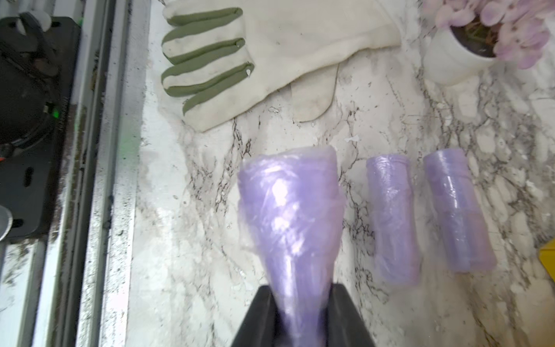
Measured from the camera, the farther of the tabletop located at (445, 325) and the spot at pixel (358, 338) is the tabletop located at (445, 325).
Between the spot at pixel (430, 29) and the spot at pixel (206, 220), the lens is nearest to the spot at pixel (206, 220).
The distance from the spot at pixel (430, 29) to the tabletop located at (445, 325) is 12.0 inches.
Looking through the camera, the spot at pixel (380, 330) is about 9.0 inches away.
